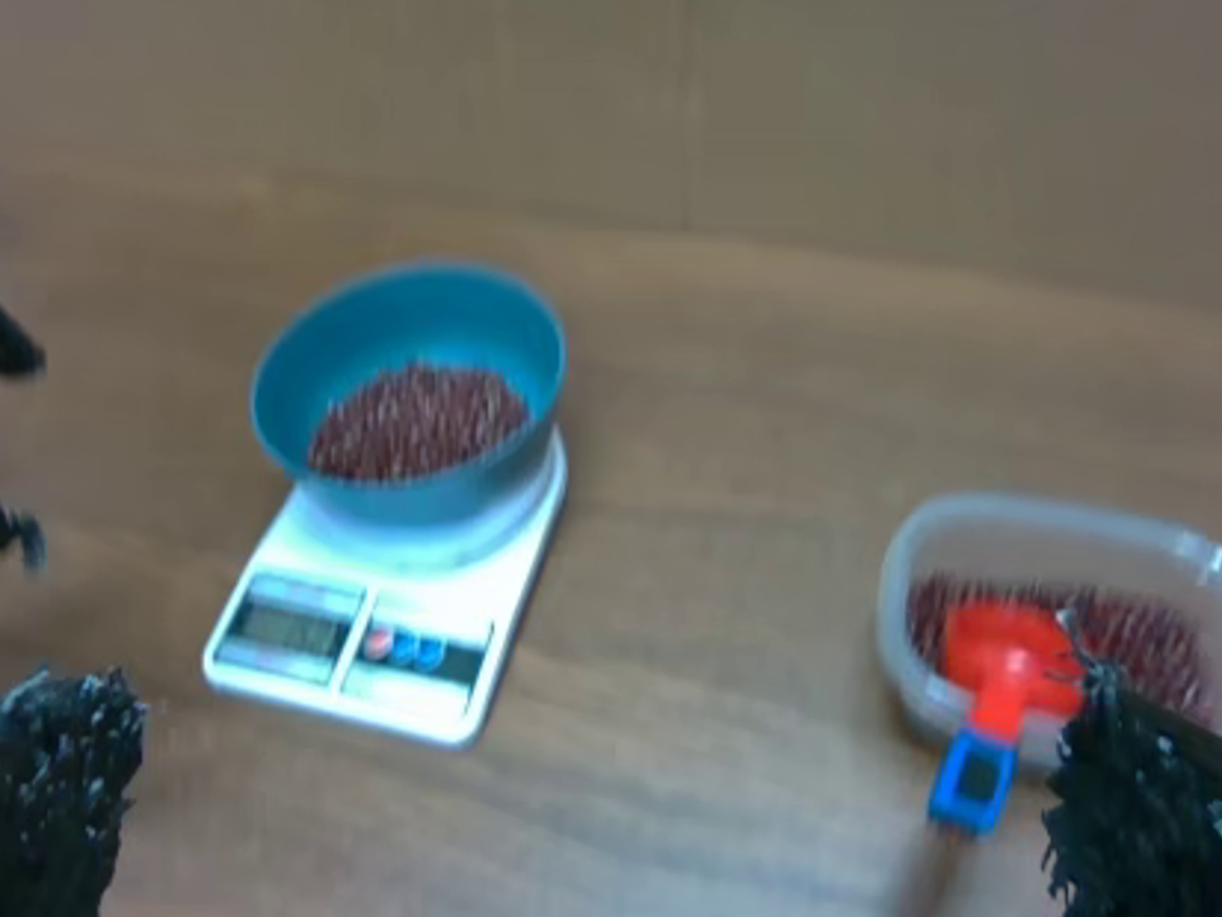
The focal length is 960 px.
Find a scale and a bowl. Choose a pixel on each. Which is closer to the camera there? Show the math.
Scale: pixel (362, 637), depth: about 49.2 cm
Bowl: pixel (427, 312), depth: about 57.8 cm
Comparison: 49.2 < 57.8
Closer to the camera: scale
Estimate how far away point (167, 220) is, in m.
0.81
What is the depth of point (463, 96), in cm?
73.1
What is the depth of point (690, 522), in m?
0.55
